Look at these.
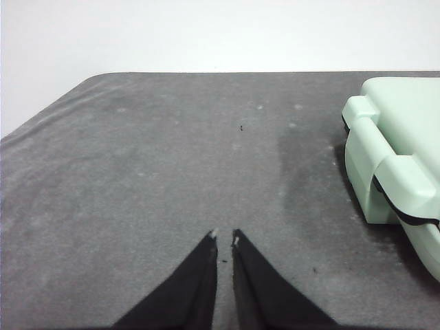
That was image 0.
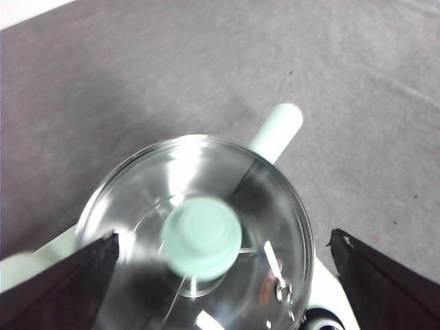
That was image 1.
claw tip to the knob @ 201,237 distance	5.0 cm.
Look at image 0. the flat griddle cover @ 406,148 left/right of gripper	Right.
